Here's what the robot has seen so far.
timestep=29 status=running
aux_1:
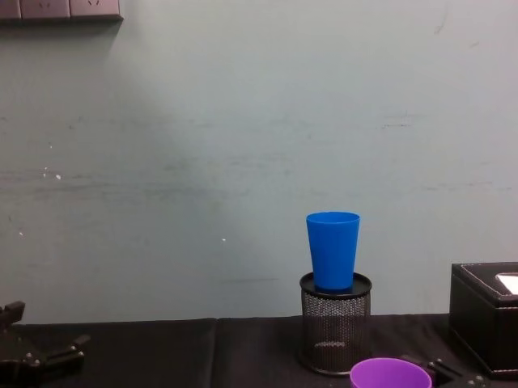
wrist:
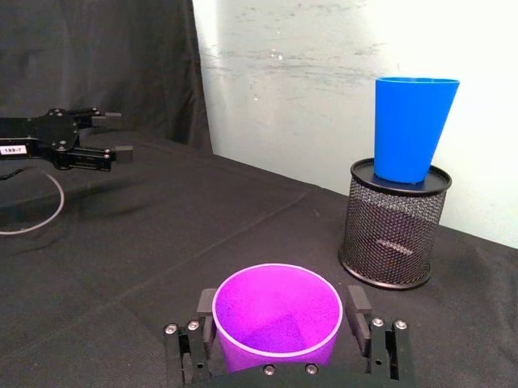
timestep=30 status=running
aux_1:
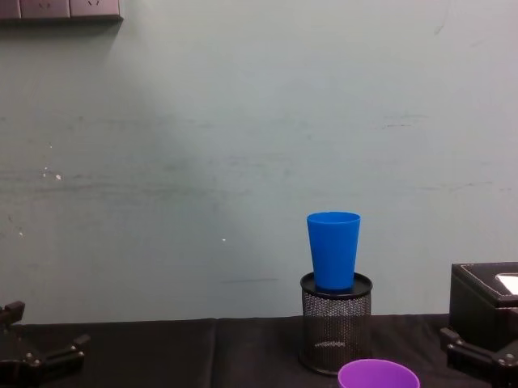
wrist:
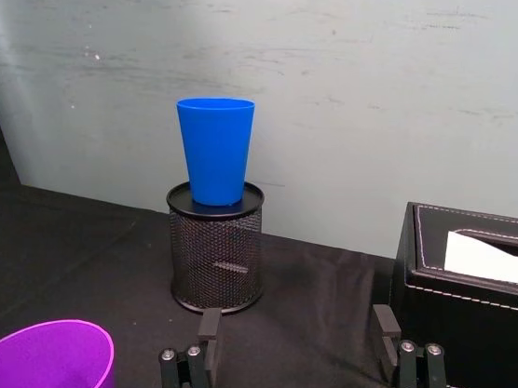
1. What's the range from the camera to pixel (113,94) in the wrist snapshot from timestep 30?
Approximately 32 inches.
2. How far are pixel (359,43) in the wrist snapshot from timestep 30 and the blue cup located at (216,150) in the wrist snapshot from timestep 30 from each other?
Around 18 inches.
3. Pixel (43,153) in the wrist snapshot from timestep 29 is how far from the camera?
Roughly 13 inches.
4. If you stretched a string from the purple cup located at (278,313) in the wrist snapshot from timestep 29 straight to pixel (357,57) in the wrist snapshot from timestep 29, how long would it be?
About 26 inches.
